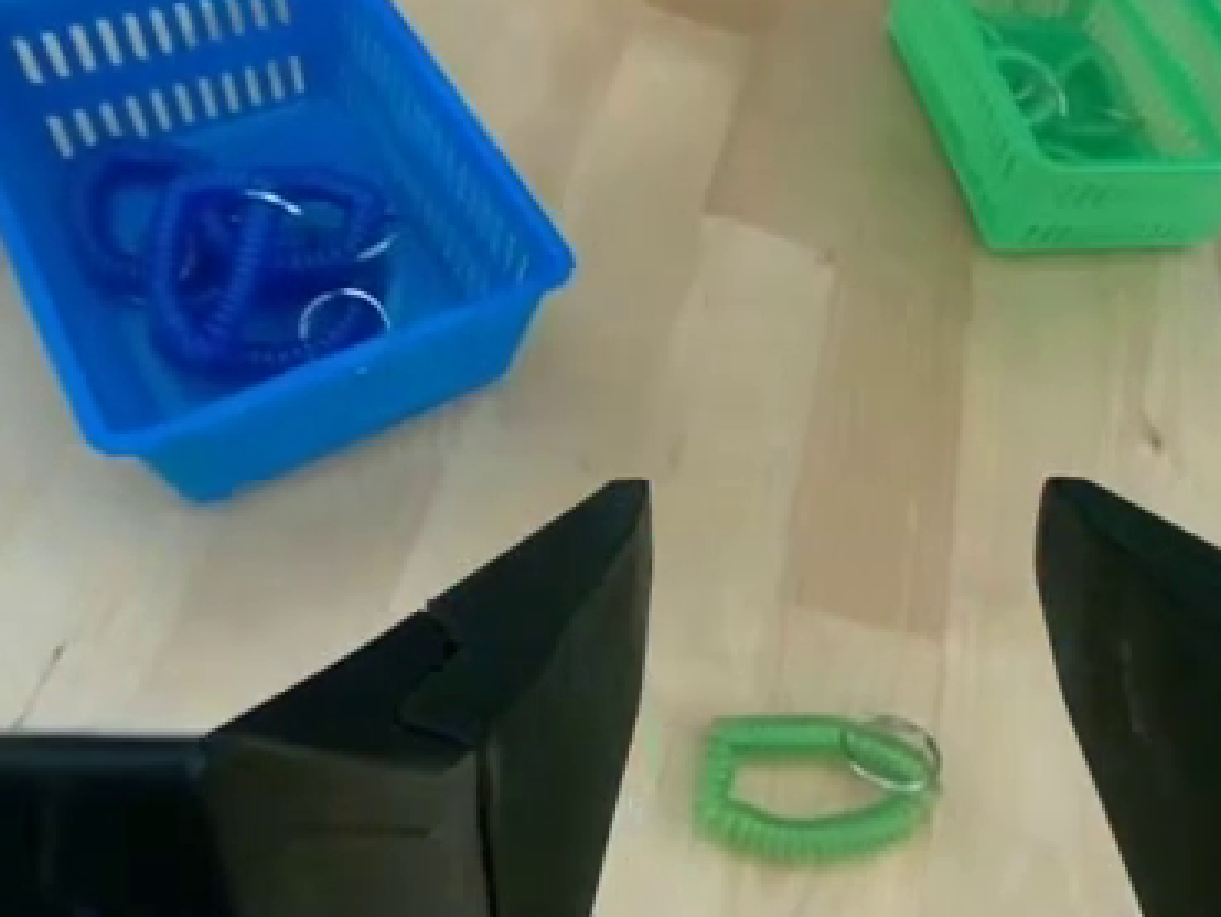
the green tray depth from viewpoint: 18 inches
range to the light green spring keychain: 11 inches
